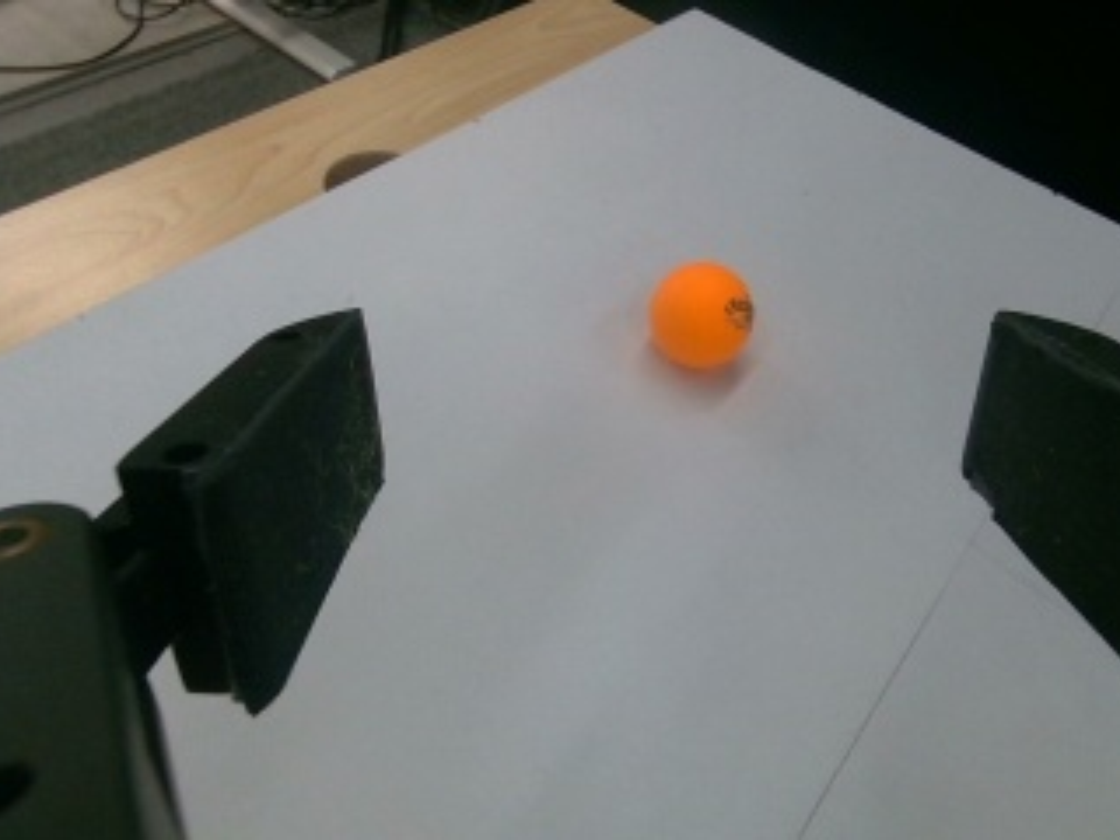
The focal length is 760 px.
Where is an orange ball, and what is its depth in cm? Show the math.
Position in the image: (701, 316)
Edges: (649, 318), (754, 318)
Span in pixels = 754 - 649 = 105 px
Real span ≈ 3.9 cm
Depth = focal length × real span / span in pixels = 760 × 3.9 / 105 = 28.2 cm
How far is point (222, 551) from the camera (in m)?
0.069
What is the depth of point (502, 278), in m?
0.319
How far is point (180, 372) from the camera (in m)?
0.269
